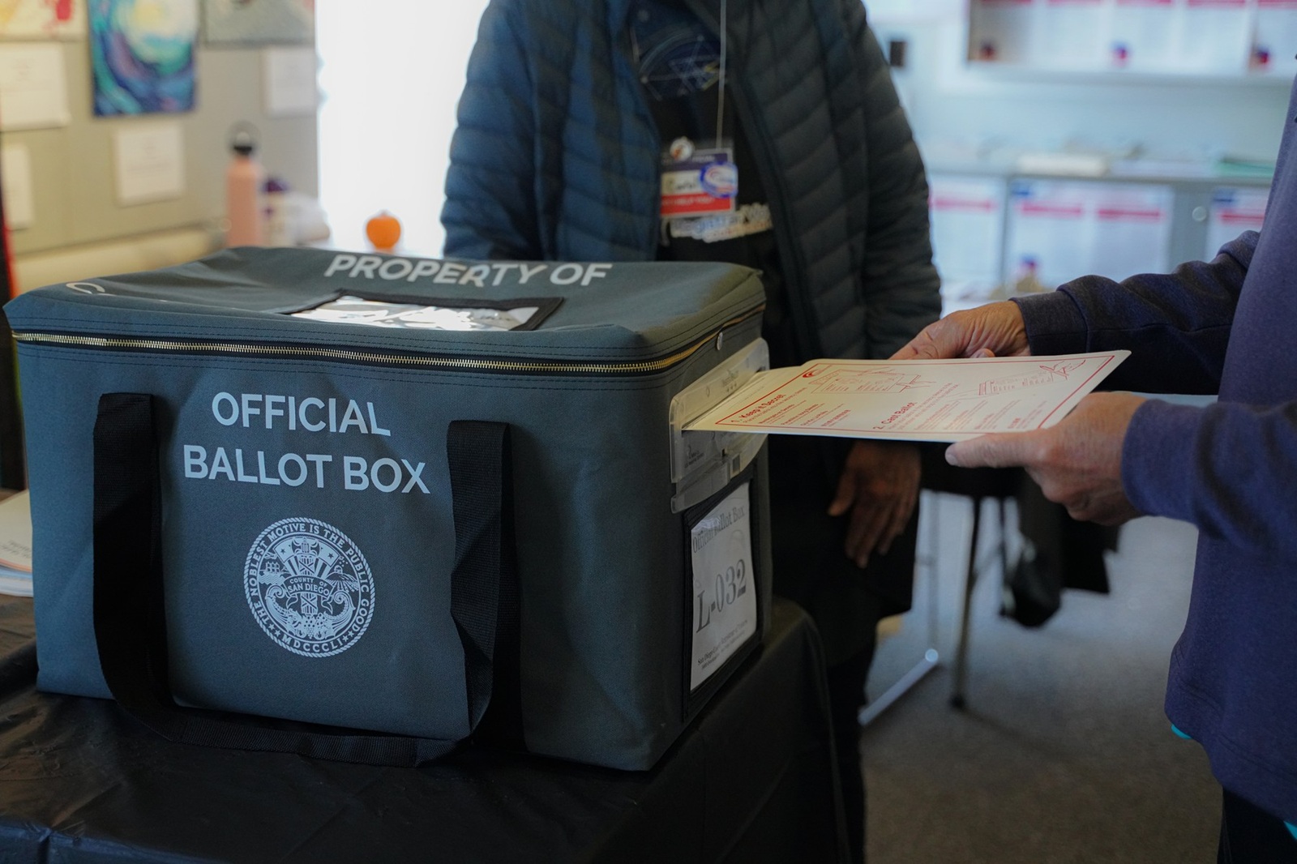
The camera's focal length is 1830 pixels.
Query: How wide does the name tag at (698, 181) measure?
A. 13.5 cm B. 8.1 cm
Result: B
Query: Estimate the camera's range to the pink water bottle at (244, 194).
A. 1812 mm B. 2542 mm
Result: B
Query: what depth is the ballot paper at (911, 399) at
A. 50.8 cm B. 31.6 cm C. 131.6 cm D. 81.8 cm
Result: C
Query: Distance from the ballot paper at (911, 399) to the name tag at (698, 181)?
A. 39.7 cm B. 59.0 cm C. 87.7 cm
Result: B
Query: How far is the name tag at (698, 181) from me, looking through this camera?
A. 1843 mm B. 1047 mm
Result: A
